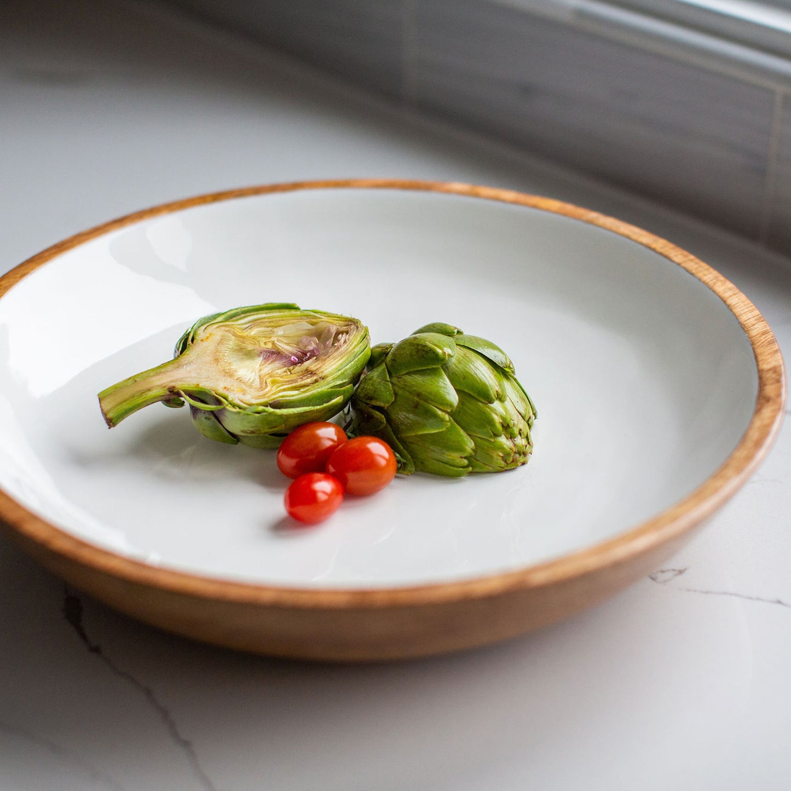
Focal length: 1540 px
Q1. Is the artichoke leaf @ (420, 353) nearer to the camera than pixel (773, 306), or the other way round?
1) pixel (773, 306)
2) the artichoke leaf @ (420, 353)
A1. 2)

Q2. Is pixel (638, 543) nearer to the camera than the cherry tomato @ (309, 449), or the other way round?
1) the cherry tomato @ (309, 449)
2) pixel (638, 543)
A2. 2)

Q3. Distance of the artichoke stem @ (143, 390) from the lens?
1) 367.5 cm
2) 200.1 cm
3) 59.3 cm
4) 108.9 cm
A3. 3)

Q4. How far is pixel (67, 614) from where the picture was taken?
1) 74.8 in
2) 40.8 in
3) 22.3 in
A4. 3)

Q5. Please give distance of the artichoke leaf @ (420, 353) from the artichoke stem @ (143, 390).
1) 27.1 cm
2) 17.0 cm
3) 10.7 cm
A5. 3)

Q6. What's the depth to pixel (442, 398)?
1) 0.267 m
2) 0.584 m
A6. 2)

